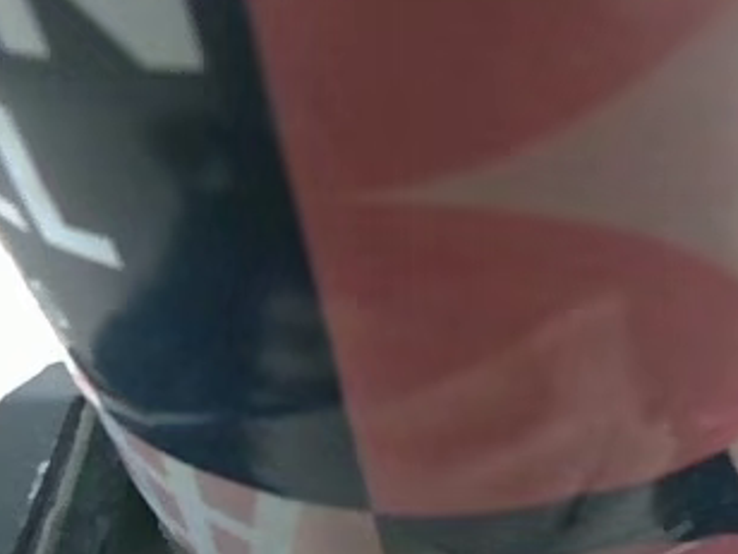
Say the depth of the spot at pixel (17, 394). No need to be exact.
~7 cm
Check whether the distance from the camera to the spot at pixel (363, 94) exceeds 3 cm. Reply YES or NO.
YES
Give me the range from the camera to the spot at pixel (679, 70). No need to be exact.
~4 cm
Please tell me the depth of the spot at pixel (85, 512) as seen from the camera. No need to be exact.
~6 cm
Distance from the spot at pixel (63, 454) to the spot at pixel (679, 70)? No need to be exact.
~5 cm
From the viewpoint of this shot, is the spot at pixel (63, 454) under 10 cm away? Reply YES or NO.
YES
